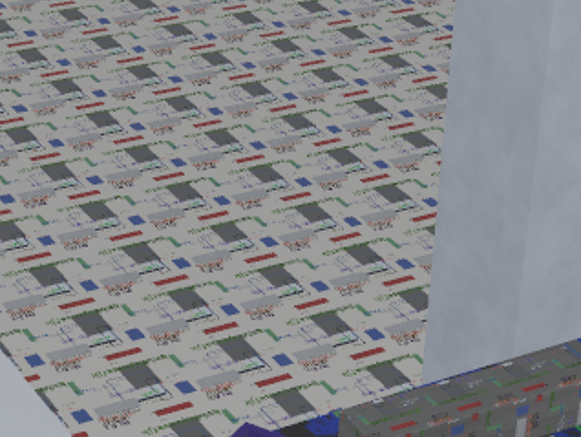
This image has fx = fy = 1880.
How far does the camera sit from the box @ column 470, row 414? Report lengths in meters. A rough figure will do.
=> 1.3
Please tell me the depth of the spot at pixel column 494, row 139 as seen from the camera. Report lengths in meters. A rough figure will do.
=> 2.2
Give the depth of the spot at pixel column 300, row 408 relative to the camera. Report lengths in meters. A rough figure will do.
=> 2.9
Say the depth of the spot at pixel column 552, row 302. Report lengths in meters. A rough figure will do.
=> 2.2
